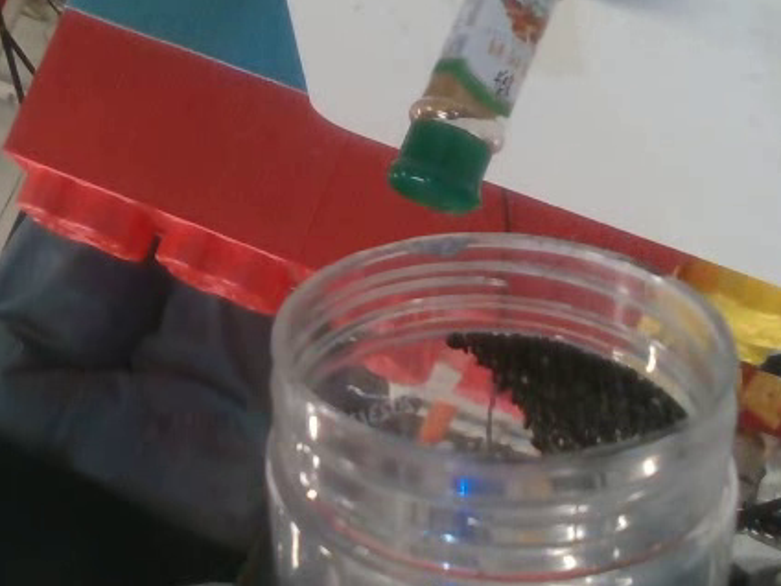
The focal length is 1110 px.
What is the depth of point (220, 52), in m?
1.00
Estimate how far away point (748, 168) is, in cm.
52.5
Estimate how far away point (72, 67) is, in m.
1.02
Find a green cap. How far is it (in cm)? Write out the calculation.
Position in the image: (441, 164)
Edges: (401, 148), (480, 184)
Apparent size = √((480 - 401)² + (184 - 148)²) = 87 px
Physical size ≈ 3.2 cm
Distance from the camera = focal length × physical size / apparent size = 1110 × 3.2 / 87 = 40.8 cm
